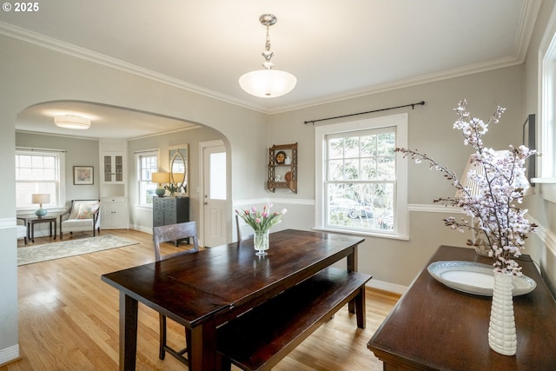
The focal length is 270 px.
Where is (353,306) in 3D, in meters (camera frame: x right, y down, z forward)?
(0.77, 1.24, 2.77)

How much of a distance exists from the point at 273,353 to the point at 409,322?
756 millimetres

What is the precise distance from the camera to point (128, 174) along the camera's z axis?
7.29 metres

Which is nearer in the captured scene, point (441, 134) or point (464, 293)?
point (464, 293)

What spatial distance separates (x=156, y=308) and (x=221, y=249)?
96 cm

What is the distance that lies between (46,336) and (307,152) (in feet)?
11.5

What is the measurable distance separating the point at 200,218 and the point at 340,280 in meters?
3.79

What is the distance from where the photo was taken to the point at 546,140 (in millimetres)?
1529

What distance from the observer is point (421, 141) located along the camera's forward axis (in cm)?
312

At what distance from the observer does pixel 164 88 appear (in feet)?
10.0

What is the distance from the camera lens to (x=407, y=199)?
3223mm

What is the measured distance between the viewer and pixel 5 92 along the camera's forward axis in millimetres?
2027

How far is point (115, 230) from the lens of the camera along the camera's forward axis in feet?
23.3

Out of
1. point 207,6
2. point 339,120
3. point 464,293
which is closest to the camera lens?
point 464,293

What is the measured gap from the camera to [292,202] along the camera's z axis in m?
4.22

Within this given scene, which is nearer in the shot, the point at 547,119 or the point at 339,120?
the point at 547,119

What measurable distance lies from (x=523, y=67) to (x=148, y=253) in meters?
5.81

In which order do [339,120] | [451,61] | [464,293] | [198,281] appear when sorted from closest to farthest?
[464,293]
[198,281]
[451,61]
[339,120]

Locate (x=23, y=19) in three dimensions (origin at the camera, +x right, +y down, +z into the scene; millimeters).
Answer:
(-1856, -1208, 1968)

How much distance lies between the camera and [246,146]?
4133 millimetres

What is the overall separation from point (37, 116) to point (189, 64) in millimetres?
4132

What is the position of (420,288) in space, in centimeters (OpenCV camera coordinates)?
(65, 47, 123)

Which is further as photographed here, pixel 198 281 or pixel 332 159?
pixel 332 159
